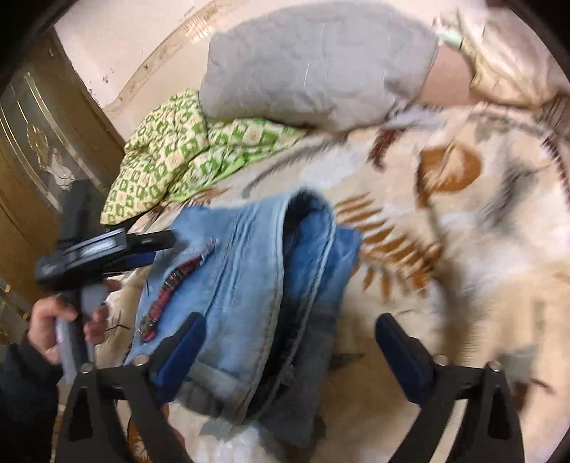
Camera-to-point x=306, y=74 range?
29.5 cm.
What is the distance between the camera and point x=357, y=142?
31.1 cm.
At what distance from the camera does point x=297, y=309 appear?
12.6 cm.
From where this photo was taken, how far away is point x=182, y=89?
69.3 cm.
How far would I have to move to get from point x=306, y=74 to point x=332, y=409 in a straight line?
45.5 cm.
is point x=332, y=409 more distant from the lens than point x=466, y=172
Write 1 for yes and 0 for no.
0
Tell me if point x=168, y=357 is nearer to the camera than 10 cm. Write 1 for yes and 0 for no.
1
